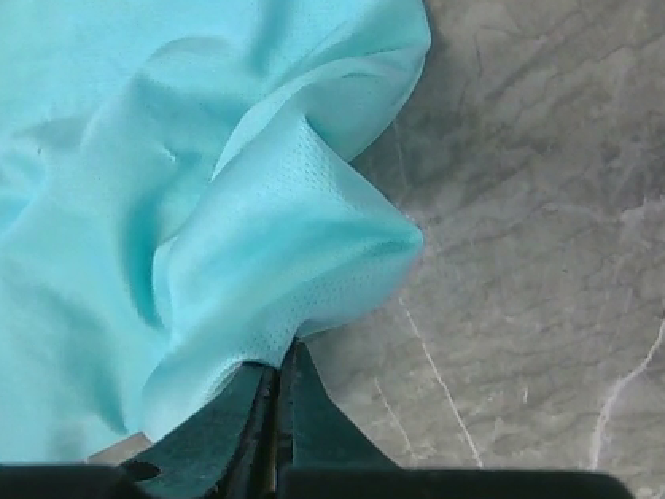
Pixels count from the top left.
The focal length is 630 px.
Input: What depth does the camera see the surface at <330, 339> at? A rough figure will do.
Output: The depth of the surface at <330, 339> is 23cm.
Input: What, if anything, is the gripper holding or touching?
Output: It is pinching a fold of light turquoise fabric.
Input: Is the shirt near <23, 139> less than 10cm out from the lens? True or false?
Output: False
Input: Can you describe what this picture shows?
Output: A dark gripper pinches a crumpled piece of light turquoise cloth lying on a grey, marble-look surface with pale veins.
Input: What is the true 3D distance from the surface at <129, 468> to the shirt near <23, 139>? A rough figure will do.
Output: Straight-line distance, the surface at <129, 468> to the shirt near <23, 139>: 18cm.
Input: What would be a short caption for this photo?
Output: Gripper pinching fabric
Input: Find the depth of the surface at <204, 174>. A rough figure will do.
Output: From the viewpoint of this photo, the surface at <204, 174> is 20cm away.
